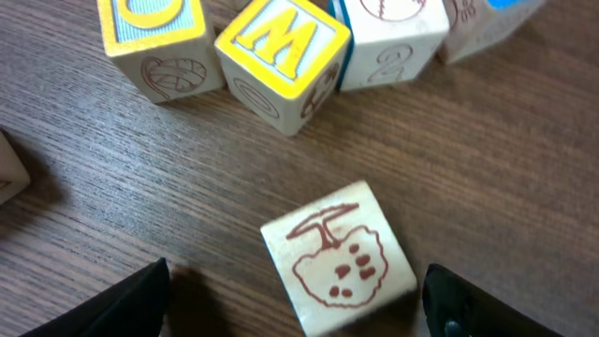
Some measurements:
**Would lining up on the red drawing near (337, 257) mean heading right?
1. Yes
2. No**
1

